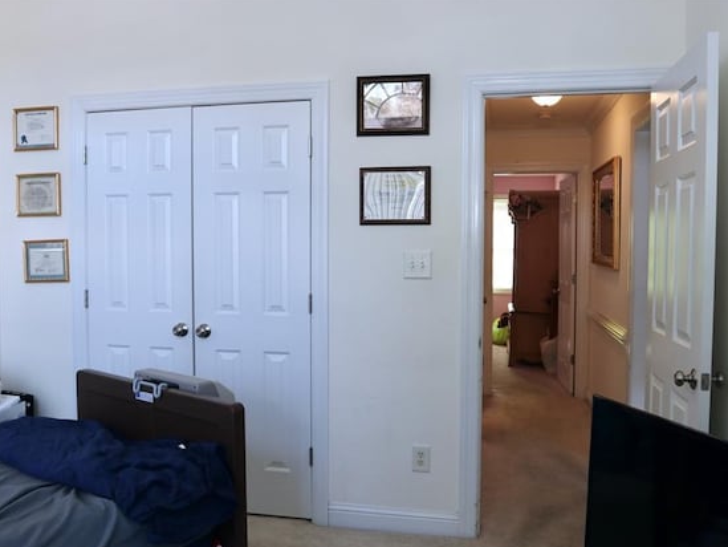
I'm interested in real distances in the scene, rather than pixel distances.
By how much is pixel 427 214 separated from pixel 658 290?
99 centimetres

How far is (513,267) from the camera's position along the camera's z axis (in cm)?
642

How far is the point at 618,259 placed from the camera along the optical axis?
12.1 ft

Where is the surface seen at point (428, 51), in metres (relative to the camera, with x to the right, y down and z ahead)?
(0.30, -1.02, 2.39)

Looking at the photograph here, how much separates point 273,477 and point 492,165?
3.45 m

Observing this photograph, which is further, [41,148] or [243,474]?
[41,148]

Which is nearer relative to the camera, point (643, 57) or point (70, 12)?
point (643, 57)

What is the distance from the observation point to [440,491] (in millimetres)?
2430

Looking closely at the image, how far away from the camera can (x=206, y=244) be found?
2586 mm

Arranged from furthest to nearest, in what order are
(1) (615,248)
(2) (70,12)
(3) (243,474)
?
1. (1) (615,248)
2. (2) (70,12)
3. (3) (243,474)

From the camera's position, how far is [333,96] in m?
2.45

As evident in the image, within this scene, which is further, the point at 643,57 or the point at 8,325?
the point at 8,325

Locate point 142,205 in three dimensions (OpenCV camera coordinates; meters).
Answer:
(-1.13, -0.35, 2.65)

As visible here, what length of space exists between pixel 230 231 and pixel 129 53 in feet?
3.45

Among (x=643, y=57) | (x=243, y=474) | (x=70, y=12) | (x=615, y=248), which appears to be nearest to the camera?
(x=243, y=474)

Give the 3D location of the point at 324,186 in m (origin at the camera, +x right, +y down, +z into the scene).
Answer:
(-0.19, -0.41, 2.45)

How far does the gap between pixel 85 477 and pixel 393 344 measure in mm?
1382

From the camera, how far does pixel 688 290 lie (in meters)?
1.79

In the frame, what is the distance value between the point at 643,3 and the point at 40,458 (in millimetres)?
2834

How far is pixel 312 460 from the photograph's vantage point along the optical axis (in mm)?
2520

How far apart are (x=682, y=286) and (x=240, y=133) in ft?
6.55

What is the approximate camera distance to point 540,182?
7295mm

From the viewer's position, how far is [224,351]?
8.50 feet
